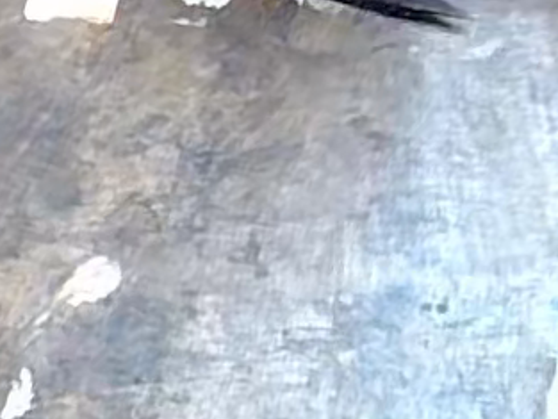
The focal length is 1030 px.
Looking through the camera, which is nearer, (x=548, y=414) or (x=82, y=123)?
(x=548, y=414)

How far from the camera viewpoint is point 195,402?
0.193 m

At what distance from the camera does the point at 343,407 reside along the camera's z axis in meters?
0.193

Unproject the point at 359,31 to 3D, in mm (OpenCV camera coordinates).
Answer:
(19, -43, 254)

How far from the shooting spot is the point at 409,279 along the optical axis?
21.1 centimetres

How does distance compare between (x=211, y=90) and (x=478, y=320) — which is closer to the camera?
(x=478, y=320)

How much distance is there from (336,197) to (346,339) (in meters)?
0.035

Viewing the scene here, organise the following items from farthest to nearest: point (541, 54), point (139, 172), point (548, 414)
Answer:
point (541, 54), point (139, 172), point (548, 414)

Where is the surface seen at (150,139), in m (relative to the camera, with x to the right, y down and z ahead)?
(-0.029, -0.016, 0.232)

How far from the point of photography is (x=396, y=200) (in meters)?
0.224

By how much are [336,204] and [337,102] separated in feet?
0.096

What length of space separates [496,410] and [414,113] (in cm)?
7.4

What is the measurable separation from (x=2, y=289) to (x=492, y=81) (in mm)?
121

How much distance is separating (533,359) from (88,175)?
10.0cm

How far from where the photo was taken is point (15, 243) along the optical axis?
214mm

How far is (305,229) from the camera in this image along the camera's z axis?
0.717 ft

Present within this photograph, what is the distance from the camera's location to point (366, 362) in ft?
0.654

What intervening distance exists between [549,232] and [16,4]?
0.141 meters

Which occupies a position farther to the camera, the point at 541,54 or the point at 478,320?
the point at 541,54

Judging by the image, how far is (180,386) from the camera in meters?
0.195

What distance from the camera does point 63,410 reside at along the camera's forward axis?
190 mm

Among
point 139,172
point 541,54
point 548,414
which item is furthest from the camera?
point 541,54

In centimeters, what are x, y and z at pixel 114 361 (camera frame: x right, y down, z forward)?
(-3.2, 3.0, 19.8)
